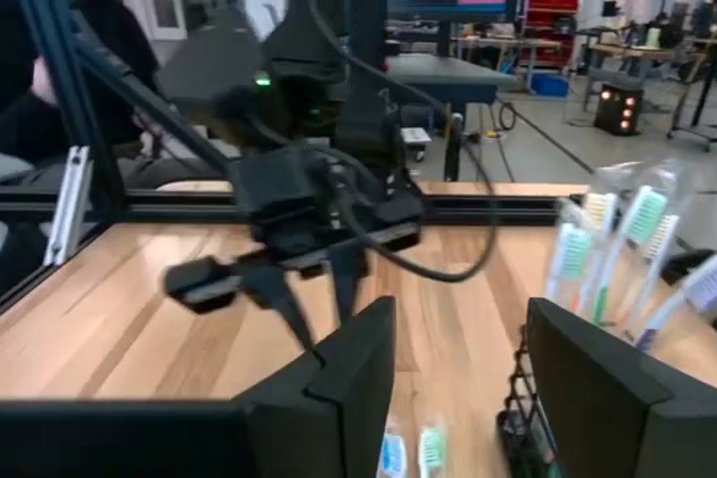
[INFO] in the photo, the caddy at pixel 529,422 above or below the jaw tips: Below
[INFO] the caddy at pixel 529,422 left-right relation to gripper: Right
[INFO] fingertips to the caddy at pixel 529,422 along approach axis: 5 in
